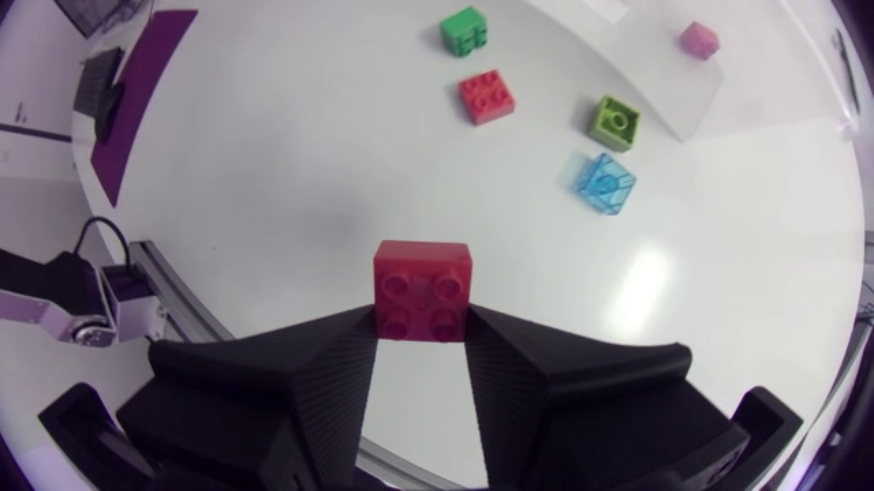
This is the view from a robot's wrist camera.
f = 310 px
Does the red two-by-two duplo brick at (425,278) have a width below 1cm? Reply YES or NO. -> NO.
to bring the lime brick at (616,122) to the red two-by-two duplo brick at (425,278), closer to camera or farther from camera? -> Closer.
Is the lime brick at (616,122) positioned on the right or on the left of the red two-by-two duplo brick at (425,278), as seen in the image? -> Right.
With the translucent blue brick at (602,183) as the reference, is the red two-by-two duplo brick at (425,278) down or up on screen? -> Down.
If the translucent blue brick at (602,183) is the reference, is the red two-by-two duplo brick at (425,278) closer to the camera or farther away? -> Closer.
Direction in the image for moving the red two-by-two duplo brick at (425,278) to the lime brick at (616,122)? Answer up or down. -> Up.
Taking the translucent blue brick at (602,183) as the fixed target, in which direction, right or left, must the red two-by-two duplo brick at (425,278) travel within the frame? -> Right.
